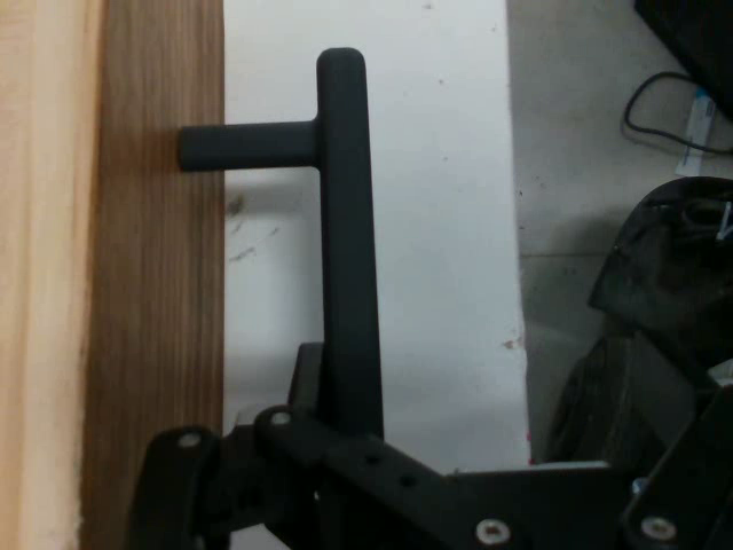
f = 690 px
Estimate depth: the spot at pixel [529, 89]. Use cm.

96.8 cm.

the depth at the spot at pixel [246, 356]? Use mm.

248 mm.

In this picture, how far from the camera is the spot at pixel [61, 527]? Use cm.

10.5 cm.

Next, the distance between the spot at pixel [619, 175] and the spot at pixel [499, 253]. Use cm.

74.6 cm.

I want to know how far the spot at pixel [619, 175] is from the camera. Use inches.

36.9 in.

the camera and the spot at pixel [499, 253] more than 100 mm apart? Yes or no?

Yes.

